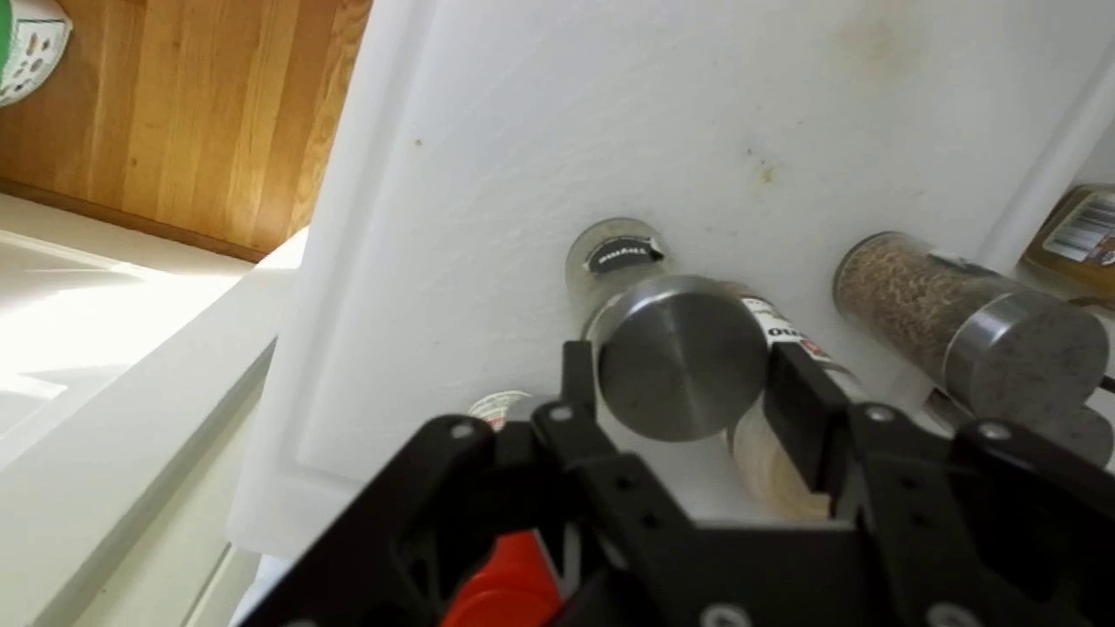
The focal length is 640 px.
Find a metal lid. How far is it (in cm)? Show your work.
Pixel: (675, 333)
Edges: (660, 276), (701, 437)
Span in the image = sqrt((701 - 660)**2 + (437 - 276)**2) = 166 px
Actual span ~ 4.5 cm
Depth = focal length * actual span / span in the image = 640 * 4.5 / 166 = 17.3 cm
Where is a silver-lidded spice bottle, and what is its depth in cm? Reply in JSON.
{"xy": [1008, 345], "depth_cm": 19.0}
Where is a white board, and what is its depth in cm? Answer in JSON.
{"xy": [784, 127], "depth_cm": 24.7}
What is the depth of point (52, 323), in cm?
84.4
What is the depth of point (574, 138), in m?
0.241
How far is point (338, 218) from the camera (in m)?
0.247
